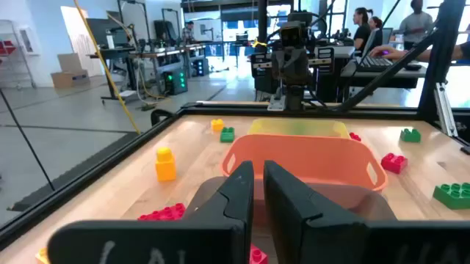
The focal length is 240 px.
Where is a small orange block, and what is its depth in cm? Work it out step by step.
Pixel: (165, 167)
Opposite edges: (165, 147), (165, 180)
Span in the image = 180 - 147 = 33 px
Physical span: about 6.1 cm
Depth = focal length * physical span / span in the image = 240 * 6.1 / 33 = 44.4 cm
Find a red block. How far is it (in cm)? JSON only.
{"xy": [393, 163], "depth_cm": 42.6}
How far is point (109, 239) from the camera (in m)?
0.036
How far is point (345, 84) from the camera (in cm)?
106.8
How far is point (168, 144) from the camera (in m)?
0.581
